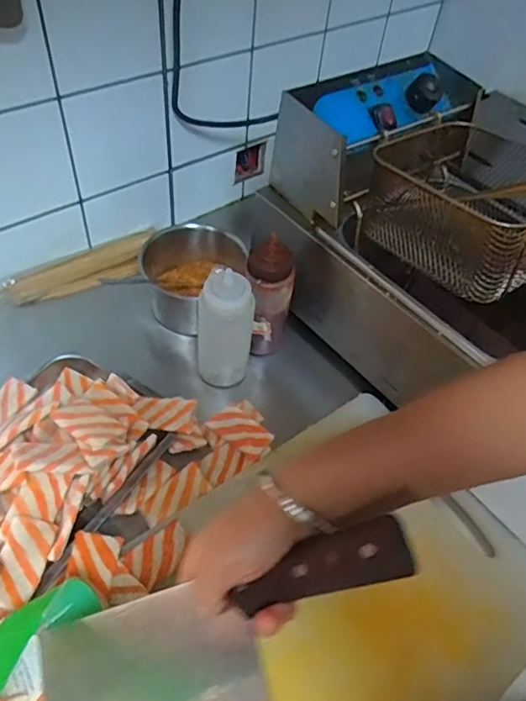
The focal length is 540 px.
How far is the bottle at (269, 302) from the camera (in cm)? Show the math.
Edge pixels: (269, 236), (275, 350)
Actual span ≈ 15.1 cm
Span in pixels = √((275 − 269)² + (350 − 236)²) = 114 px
Distance from the camera = focal length × actual span / span in pixels = 540 × 15.1 / 114 = 71.5 cm
